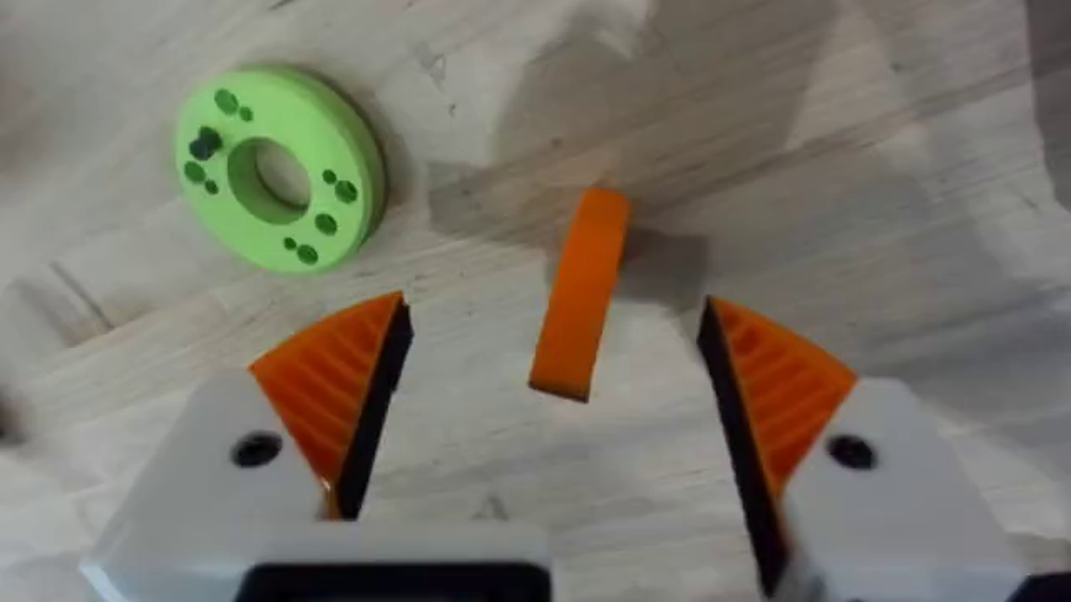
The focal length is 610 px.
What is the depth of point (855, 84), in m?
0.22
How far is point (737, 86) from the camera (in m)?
0.23
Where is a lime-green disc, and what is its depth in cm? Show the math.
Location: (258, 106)
Opposite edges: (202, 89), (358, 245)
Apparent size = sqrt((358 - 202)**2 + (245 - 89)**2) = 221 px
Physical size ~ 8.7 cm
Distance = focal length * physical size / apparent size = 610 * 8.7 / 221 = 24.0 cm
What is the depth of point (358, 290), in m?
0.30
